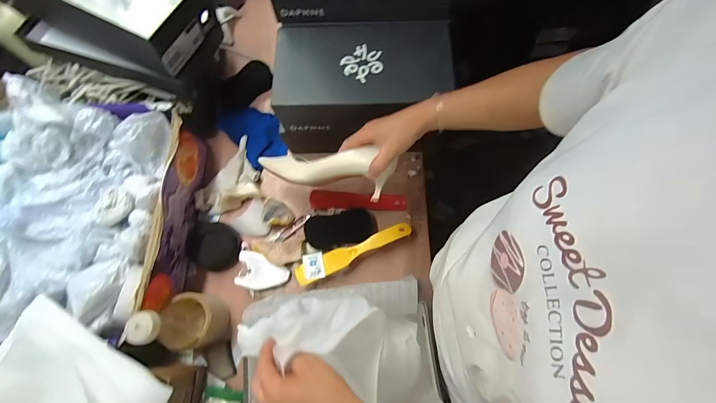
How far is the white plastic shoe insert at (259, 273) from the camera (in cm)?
62.7
